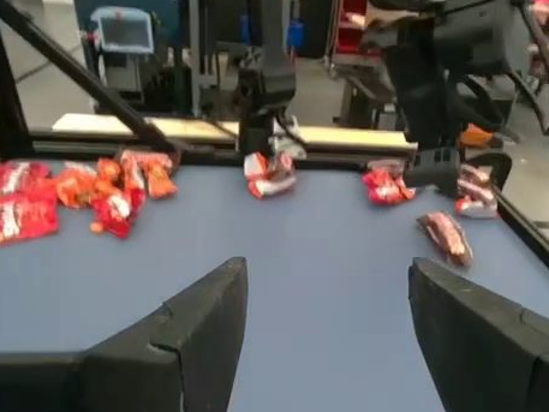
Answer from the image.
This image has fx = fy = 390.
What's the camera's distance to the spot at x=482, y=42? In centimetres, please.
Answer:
~31.6 centimetres
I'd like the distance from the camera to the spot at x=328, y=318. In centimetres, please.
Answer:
~37.8 centimetres
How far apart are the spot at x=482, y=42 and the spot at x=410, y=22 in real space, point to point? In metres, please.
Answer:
~0.083 metres
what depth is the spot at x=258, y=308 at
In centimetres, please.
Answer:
~38.3 centimetres
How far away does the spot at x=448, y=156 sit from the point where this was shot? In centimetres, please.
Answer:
~38.4 centimetres
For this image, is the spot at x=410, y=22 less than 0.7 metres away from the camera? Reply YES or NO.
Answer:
YES
